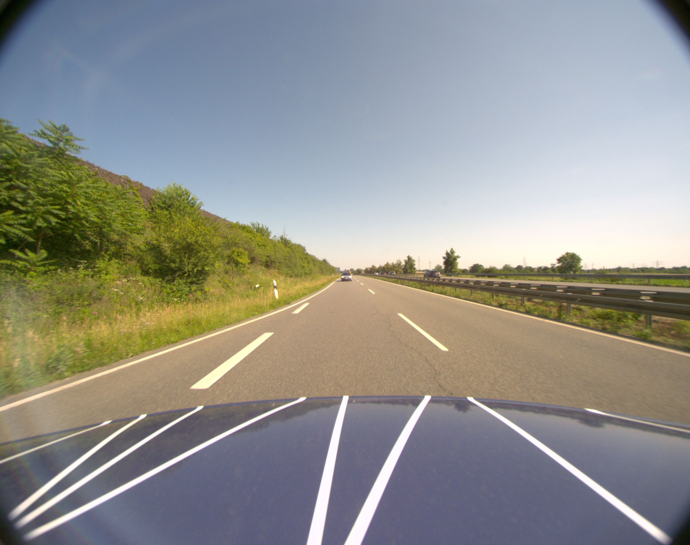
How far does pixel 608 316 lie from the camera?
613cm

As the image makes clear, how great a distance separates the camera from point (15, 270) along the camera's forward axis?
636cm

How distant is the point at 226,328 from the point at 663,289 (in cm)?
2483

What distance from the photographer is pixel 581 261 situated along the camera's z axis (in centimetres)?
2694

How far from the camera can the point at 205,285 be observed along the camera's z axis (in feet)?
40.9

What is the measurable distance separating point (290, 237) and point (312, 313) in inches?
1218

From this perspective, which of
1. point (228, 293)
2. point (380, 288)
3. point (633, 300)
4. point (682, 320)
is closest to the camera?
point (682, 320)

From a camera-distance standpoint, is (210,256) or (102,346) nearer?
(102,346)

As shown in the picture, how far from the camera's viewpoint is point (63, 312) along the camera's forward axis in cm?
709

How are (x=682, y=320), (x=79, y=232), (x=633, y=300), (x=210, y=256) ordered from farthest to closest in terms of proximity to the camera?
(x=210, y=256), (x=79, y=232), (x=633, y=300), (x=682, y=320)

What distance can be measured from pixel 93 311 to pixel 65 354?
444 cm

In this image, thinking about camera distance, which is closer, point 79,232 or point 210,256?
point 79,232

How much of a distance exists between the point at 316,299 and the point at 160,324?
864cm

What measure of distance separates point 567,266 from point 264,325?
3404cm

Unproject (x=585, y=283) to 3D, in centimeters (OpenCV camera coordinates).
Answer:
(2121, 72, 2146)

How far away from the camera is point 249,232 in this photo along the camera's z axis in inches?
1026

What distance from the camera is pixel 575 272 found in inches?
1075

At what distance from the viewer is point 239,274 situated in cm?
1796

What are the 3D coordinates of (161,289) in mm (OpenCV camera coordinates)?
(-8629, 669, 11295)

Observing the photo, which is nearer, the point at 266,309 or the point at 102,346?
the point at 102,346

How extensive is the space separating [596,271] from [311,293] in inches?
1189

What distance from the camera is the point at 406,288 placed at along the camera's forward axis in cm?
2154

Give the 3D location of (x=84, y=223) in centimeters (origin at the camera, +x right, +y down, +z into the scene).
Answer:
(-828, -164, 767)
